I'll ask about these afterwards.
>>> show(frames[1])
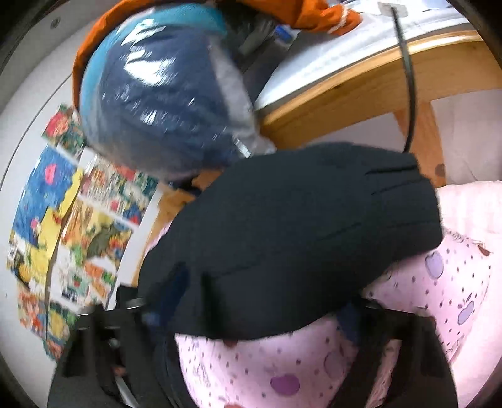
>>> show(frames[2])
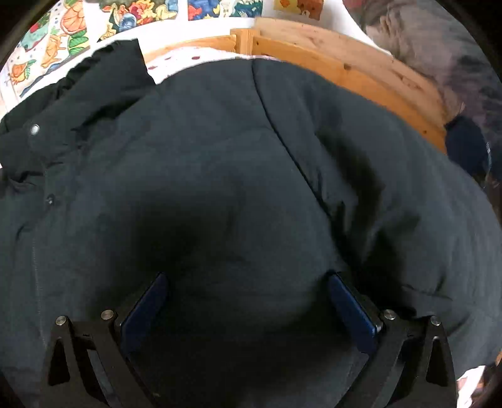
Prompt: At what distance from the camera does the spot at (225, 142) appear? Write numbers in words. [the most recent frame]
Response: Twelve centimetres

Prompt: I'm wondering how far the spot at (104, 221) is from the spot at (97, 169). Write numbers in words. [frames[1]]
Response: Twenty-five centimetres

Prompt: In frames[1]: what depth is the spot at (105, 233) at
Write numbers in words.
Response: Seventy centimetres

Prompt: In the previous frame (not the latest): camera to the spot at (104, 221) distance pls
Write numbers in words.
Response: Seventy centimetres

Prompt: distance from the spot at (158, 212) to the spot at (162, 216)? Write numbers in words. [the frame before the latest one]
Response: Seven centimetres

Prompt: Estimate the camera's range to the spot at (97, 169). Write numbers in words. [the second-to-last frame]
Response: Seventy centimetres

